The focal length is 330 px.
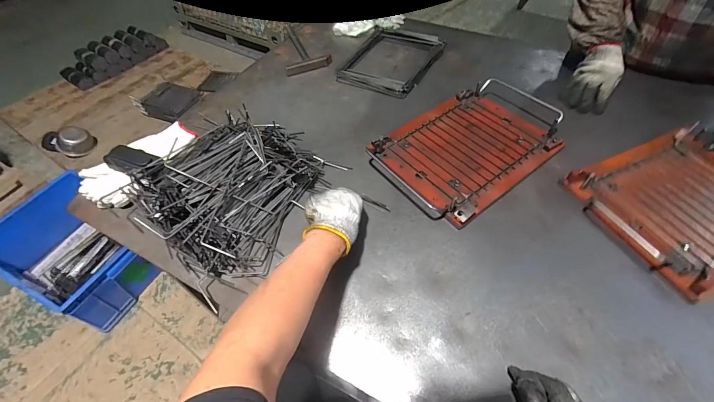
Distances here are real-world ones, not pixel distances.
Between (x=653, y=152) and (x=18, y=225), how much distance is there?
1.93m

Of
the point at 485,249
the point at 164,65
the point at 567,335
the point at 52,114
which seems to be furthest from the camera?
the point at 164,65

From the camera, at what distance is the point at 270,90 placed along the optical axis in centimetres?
79.6

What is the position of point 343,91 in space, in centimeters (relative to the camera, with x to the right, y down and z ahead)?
(-3.1, -26.1, 78.6)

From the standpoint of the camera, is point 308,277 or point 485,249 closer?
point 308,277

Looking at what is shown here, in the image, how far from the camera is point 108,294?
3.619ft

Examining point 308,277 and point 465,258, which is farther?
point 465,258

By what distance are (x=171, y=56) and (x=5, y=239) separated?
1.31 metres

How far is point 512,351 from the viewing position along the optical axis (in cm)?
42.9

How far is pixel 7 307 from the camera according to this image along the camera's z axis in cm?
121.5

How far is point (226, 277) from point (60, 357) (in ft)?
3.56

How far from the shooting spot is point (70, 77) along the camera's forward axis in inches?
70.44

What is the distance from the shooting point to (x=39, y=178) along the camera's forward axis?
1527 millimetres

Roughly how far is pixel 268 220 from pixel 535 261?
42.8 cm

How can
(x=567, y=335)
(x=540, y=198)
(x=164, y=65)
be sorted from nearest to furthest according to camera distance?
(x=567, y=335) → (x=540, y=198) → (x=164, y=65)

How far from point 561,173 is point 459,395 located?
427 mm

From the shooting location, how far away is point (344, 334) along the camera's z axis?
0.46 m

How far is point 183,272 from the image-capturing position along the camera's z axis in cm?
52.4

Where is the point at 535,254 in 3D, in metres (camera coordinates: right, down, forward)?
(0.271, 0.082, 0.501)

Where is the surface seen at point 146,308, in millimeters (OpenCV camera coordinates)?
(-778, 398, 1213)

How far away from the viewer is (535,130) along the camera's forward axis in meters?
0.66

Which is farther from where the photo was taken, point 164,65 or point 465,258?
point 164,65

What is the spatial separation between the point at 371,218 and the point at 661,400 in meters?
0.43
